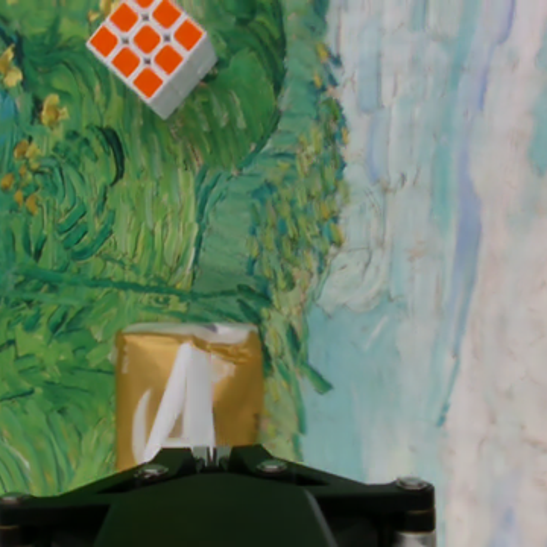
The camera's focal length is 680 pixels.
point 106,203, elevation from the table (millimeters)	0
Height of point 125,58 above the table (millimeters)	55
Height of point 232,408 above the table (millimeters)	47
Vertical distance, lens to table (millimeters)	478
